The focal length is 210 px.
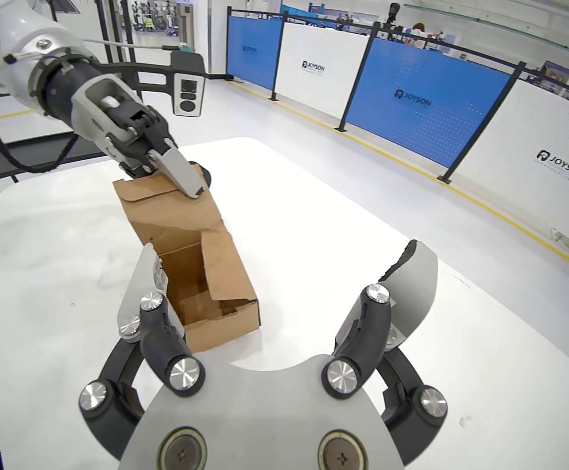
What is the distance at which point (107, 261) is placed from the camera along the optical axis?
0.947 ft

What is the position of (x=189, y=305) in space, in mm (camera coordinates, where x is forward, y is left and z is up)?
(250, 93, -84)

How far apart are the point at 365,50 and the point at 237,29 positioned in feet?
8.20

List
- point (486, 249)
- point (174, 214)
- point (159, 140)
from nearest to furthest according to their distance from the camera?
1. point (159, 140)
2. point (174, 214)
3. point (486, 249)

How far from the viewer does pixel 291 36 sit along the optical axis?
283.6cm

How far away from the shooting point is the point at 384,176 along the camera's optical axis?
6.614 ft

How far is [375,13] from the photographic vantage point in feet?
8.79

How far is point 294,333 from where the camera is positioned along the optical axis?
0.26 metres

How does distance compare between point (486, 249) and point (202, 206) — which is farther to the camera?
point (486, 249)

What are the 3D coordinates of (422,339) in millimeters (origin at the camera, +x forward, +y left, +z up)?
(268, -201, -139)

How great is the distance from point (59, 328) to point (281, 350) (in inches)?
9.40

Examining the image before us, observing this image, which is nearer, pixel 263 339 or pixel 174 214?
pixel 174 214

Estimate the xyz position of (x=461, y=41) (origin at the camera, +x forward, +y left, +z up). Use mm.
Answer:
(2150, -2267, 2241)

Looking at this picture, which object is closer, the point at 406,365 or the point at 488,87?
the point at 406,365

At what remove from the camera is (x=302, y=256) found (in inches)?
13.45

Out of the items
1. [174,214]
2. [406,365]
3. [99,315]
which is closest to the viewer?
[406,365]

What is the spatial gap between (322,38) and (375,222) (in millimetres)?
3262

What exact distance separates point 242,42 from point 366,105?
2.62 m

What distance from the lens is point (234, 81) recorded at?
13.551 ft

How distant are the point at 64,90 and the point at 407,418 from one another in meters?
0.30

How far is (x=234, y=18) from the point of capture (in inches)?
135.26

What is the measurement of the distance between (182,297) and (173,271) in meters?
0.05

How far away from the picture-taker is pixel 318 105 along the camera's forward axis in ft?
9.77
